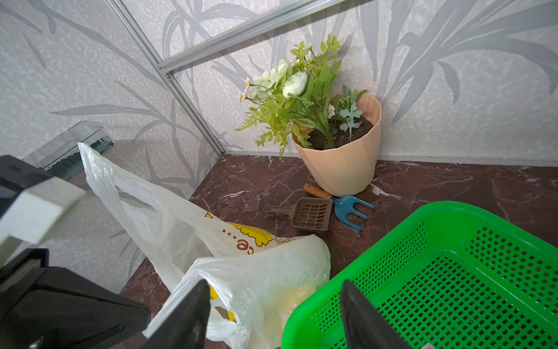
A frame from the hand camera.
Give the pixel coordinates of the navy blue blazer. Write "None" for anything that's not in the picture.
None

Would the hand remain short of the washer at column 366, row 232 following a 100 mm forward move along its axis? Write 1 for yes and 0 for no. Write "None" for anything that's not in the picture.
None

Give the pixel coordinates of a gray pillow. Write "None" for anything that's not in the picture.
None

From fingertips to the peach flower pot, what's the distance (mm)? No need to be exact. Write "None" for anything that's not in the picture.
370 mm.

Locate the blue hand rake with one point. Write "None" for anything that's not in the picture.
column 350, row 208

